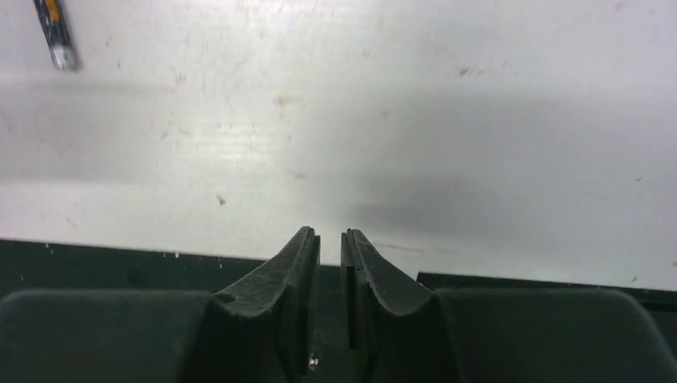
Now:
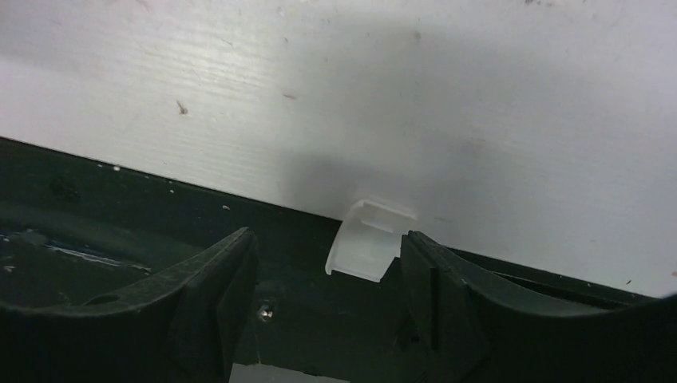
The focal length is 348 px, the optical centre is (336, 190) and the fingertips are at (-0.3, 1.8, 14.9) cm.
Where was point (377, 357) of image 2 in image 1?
out of view
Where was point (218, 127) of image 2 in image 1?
[250, 210]
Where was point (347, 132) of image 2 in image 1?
[348, 195]
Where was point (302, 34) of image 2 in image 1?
[300, 130]
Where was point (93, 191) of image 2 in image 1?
[161, 277]
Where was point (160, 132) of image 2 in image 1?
[207, 221]
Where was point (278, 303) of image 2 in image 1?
[321, 350]
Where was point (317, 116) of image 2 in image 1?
[322, 187]
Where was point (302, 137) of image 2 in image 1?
[315, 205]
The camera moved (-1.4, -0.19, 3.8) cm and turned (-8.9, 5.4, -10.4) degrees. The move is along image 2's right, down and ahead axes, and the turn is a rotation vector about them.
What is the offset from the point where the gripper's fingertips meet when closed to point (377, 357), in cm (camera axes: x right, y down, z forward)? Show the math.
In image 1: out of view, so can't triangulate
Estimated depth ~ 22.8 cm
Right of the camera = (x - centre x) * depth / focal length = (377 - 336) * 22.8 / 348 = 2.7 cm
Down from the camera = (y - centre y) * depth / focal length = (357 - 190) * 22.8 / 348 = 10.9 cm
Offset = (right, down, depth) - fingertips = (2.7, 10.9, 22.8) - (-0.3, 1.8, 14.9) = (3.0, 9.1, 7.9) cm
Between the fingers? no
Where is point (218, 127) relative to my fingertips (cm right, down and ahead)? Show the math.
In image 1: (250, 210)
Lens distortion: small
Corrected for the turn = (250, 210) rotated by (8.9, -5.4, 10.4) degrees = (216, 136)
Parallax in y = 136 - 127 = 9 px, too small to triangulate
Estimated depth ~ 16.0 cm
Right of the camera = (x - centre x) * depth / focal length = (218 - 336) * 16.0 / 348 = -5.4 cm
Down from the camera = (y - centre y) * depth / focal length = (127 - 190) * 16.0 / 348 = -2.9 cm
Offset = (right, down, depth) - fingertips = (-5.4, -2.9, 16.0) - (-0.3, 1.8, 14.9) = (-5.1, -4.7, 1.1) cm
Between the fingers? no
